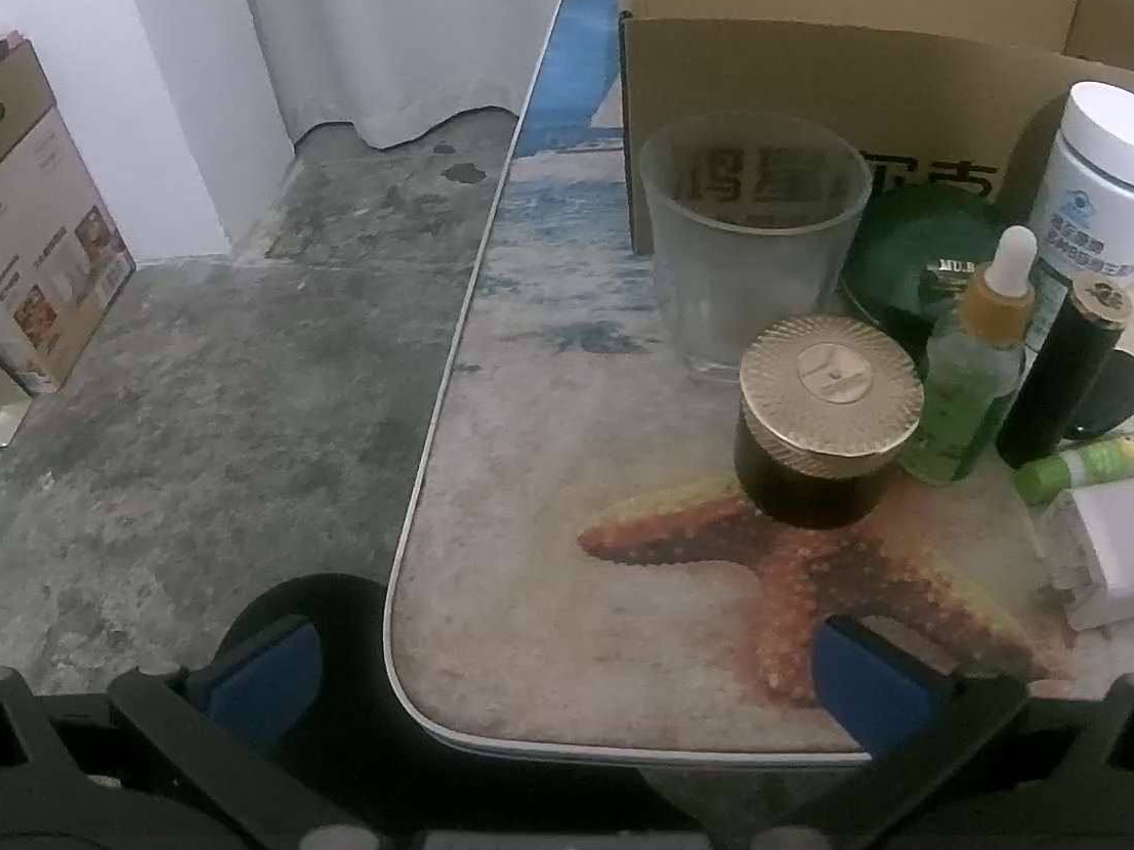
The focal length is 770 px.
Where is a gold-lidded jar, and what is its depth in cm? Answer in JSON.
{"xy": [829, 390], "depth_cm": 22.3}
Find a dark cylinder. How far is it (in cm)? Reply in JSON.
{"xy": [1097, 307], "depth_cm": 18.9}
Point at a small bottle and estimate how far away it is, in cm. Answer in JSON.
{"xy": [971, 358], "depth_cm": 20.6}
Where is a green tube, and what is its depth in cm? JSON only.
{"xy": [1125, 455], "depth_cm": 23.0}
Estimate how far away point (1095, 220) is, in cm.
22.4
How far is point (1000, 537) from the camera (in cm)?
23.5
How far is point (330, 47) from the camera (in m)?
1.239
